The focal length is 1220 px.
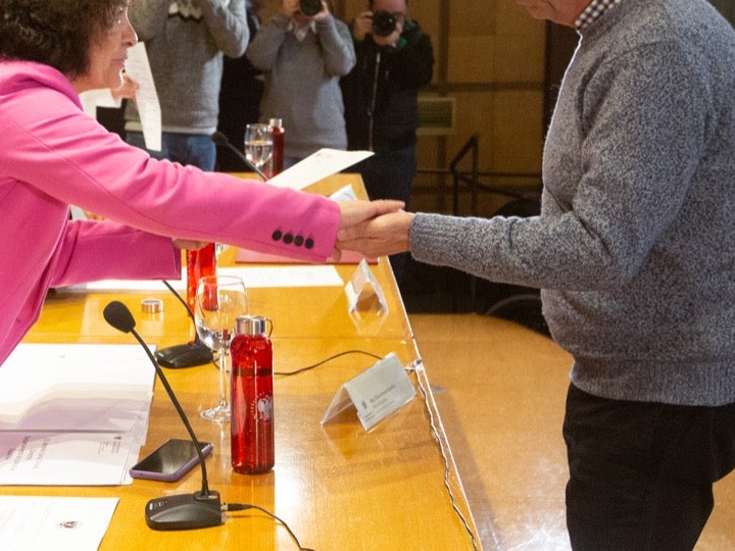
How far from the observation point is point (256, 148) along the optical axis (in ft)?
10.6

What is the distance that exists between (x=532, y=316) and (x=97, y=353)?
3842 millimetres

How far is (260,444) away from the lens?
59.0 inches

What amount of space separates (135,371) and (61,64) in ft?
1.64

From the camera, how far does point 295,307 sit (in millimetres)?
2347

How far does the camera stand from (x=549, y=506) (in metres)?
3.48

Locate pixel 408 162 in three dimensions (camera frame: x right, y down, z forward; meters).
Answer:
(0.18, -0.51, 5.51)

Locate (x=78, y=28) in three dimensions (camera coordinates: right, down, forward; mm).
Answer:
(-406, -348, 1662)

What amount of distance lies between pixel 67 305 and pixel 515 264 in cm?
106

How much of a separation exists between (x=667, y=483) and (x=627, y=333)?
0.21 metres

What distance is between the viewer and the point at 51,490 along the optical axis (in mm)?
1441

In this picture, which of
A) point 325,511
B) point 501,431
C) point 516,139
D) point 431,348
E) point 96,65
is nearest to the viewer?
point 325,511

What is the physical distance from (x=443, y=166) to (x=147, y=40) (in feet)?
9.16

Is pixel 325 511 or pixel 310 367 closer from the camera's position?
pixel 325 511

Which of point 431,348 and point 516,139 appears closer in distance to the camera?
point 431,348

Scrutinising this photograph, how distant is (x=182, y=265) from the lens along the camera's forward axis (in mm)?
2106

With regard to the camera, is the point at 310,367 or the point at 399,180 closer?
the point at 310,367

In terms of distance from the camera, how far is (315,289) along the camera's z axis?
2.49 m

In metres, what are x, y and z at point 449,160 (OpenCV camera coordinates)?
(0.46, -0.65, 6.93)

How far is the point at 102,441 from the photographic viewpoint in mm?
1573

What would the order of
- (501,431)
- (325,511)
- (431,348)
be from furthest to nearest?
(431,348) → (501,431) → (325,511)

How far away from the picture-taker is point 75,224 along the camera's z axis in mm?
1918

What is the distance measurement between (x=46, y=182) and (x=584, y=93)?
717 millimetres
